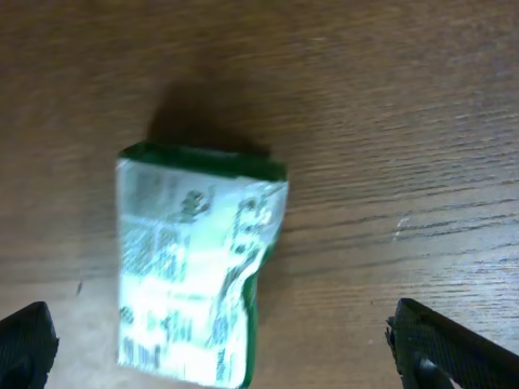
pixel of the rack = Not in the image.
the packet near (198, 265) offset from the gripper tips along pointing direction = 0.024 metres.
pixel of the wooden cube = Not in this picture.
